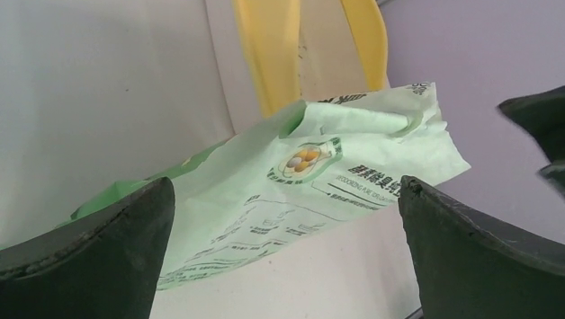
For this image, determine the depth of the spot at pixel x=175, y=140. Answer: approximately 16.4 inches
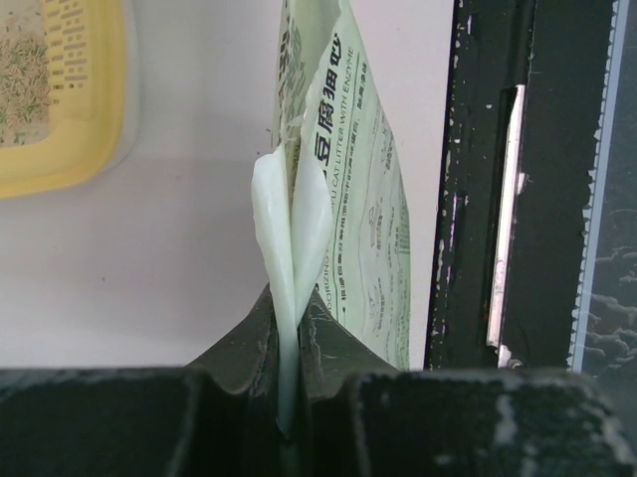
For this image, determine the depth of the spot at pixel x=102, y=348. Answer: approximately 18.6 inches
